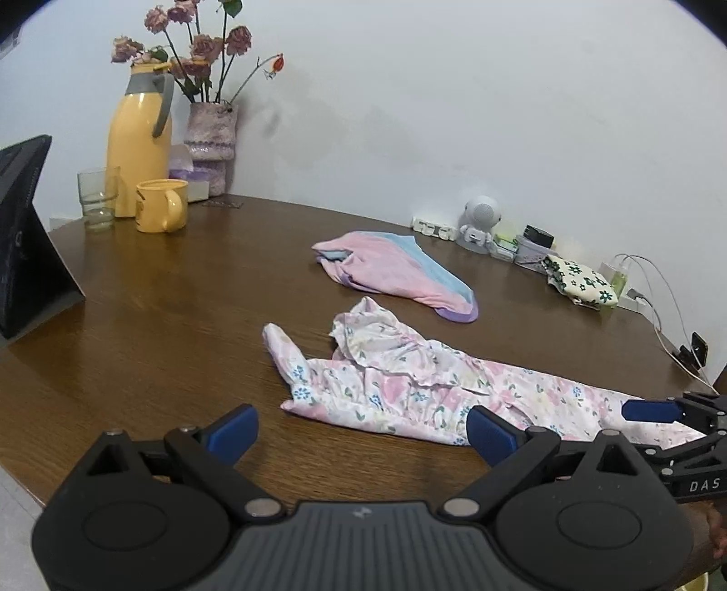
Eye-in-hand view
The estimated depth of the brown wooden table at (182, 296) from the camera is 0.321m.
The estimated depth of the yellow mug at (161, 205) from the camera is 0.435m.
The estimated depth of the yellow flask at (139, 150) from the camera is 0.452m.
